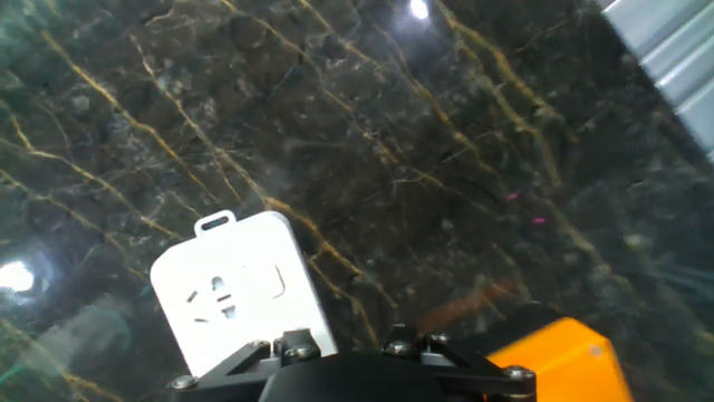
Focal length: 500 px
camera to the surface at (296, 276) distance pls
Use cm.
26.8 cm
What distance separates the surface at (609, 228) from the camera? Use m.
0.318 m
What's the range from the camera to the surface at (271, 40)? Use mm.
281 mm
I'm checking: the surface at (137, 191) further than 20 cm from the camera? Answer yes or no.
yes
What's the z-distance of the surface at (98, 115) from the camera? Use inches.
10.8 in
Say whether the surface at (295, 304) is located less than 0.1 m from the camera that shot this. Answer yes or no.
no
